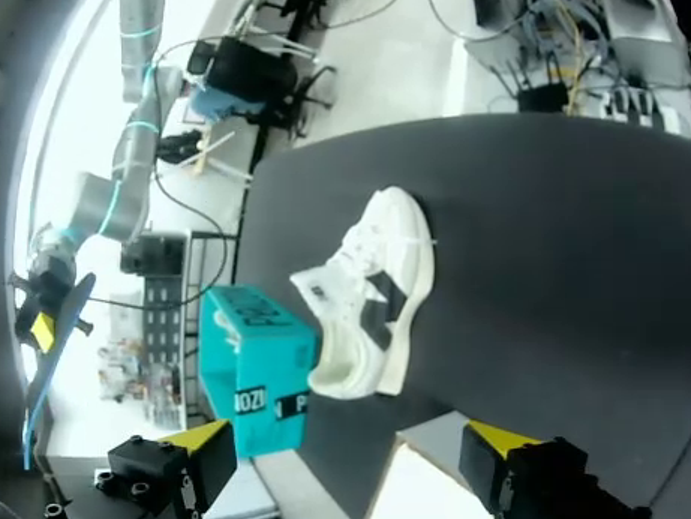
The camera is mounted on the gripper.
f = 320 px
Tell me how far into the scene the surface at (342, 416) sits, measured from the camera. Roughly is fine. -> About 51 centimetres from the camera.
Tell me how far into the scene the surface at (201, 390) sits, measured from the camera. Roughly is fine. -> About 326 centimetres from the camera.
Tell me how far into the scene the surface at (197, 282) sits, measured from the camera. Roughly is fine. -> About 306 centimetres from the camera.
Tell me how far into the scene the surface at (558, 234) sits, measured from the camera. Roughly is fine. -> About 27 centimetres from the camera.
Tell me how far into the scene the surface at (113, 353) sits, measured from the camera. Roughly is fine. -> About 264 centimetres from the camera.
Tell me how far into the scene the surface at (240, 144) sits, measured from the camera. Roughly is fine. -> About 311 centimetres from the camera.
